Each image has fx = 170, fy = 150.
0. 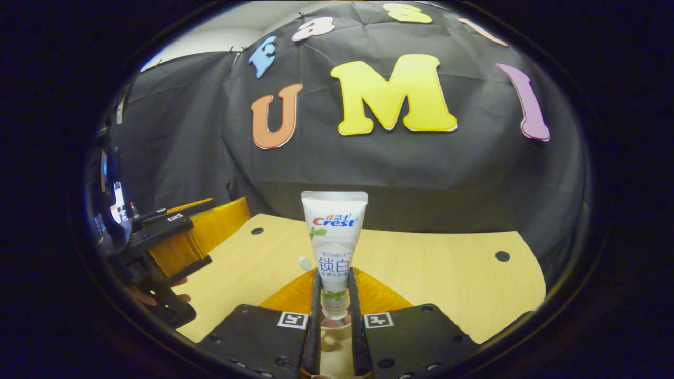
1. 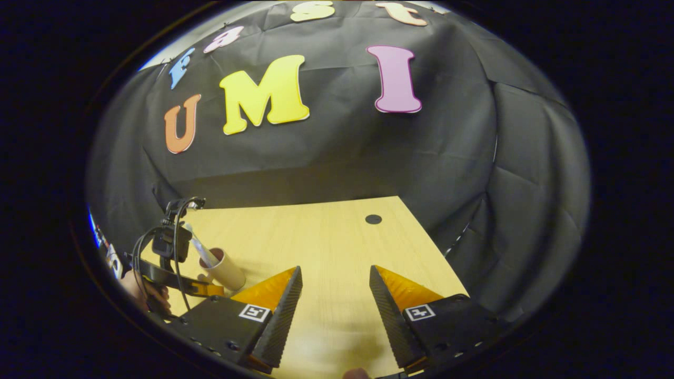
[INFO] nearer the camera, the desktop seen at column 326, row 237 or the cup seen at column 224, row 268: The cup.
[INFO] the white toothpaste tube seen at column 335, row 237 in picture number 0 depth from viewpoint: 10.0 centimetres.
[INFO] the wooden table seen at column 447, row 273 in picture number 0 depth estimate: 28.0 centimetres.
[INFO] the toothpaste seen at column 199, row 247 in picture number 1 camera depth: 24.6 centimetres.
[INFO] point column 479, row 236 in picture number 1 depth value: 62.0 centimetres.
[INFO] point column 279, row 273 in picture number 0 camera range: 38.0 centimetres.
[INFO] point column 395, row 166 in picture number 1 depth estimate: 56.6 centimetres.
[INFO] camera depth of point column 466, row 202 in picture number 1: 64.5 centimetres.
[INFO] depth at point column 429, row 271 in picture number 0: 30.2 centimetres.
